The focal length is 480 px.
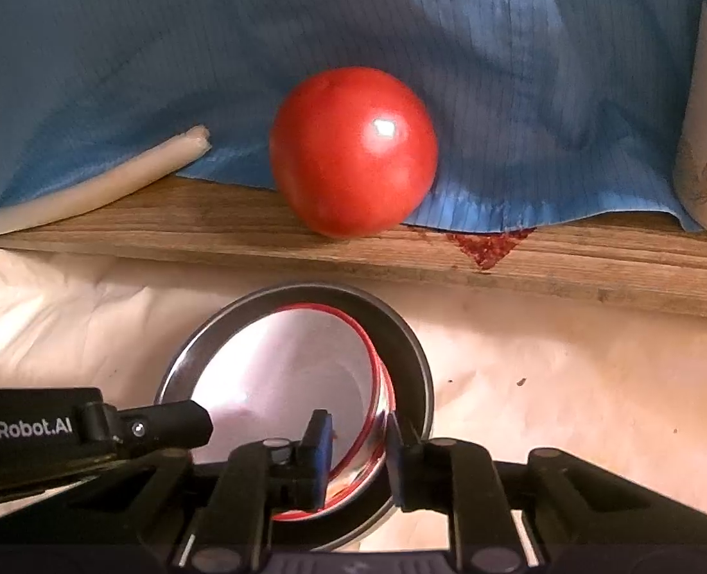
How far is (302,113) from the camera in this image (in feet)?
0.581

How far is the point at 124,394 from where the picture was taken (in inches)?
10.92

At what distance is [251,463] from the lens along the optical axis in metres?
0.085

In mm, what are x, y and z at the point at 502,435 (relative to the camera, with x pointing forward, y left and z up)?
(210, -70, -70)

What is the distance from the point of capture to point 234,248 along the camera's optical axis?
23.4 centimetres

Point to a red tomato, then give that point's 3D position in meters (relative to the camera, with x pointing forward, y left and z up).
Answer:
[354,149], at (0.174, 0.000, 0.051)

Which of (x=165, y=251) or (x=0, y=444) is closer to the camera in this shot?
(x=0, y=444)

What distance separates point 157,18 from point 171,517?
246 mm

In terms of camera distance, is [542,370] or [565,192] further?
[542,370]

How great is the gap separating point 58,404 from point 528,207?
18.8 cm

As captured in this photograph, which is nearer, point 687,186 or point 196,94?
point 687,186

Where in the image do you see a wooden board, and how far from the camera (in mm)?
[576, 259], 180 mm

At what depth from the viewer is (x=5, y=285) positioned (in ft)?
1.188

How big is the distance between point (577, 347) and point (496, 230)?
0.078 meters

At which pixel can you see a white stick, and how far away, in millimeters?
[95, 182], 278 millimeters

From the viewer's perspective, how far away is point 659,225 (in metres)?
0.177

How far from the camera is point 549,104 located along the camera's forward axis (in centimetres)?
19.6

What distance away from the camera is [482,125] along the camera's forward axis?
20.9 cm

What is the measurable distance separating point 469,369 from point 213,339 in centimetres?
12.7

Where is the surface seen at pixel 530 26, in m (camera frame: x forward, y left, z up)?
(0.166, -0.072, 0.108)

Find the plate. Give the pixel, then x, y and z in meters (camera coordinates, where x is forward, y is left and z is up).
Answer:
(409, 350), at (0.195, -0.023, -0.026)
